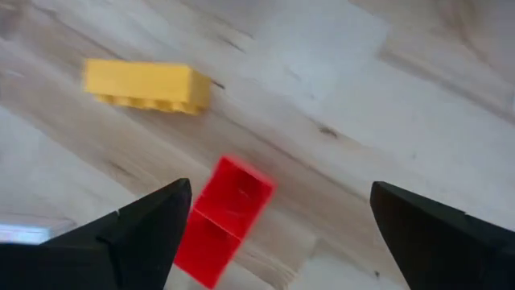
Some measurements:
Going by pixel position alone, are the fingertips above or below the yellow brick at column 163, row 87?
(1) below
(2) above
1
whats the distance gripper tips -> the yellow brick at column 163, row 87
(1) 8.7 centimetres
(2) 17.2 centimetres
1
